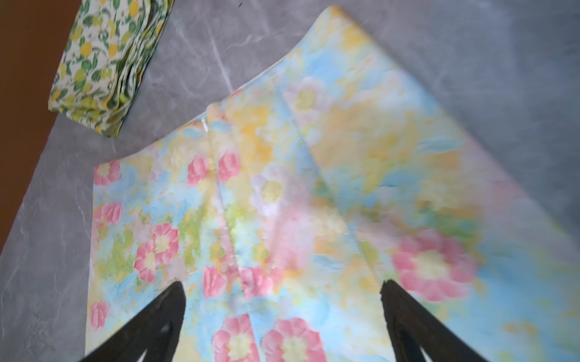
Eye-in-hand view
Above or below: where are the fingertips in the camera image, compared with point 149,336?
Above
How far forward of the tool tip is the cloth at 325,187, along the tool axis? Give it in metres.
0.108 metres
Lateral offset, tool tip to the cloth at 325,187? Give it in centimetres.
Right by 3.8 centimetres
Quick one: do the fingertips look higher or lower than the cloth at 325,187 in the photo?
Lower
